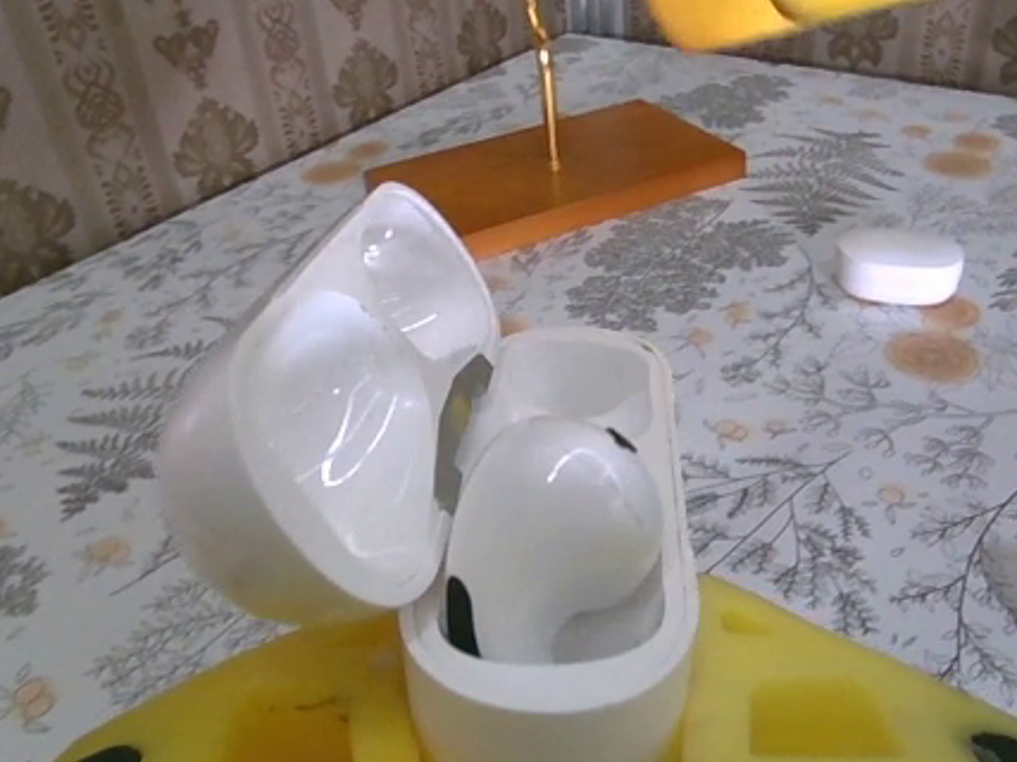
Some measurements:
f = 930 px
**Compared with the charging case @ (x=541, y=677), is the small white oval case @ (x=899, y=267) closer to the camera or farther from it?**
farther

**Is the small white oval case @ (x=899, y=267) narrow enough for gripper fingers that max out at 1.8 centimeters? Yes or no?**
no

**relative to the small white oval case @ (x=899, y=267), is the charging case @ (x=541, y=677) left or right in the picture?**
left

**quick one: in the image, would the small white oval case @ (x=899, y=267) go down or up to get to the charging case @ (x=541, y=677)?**
down

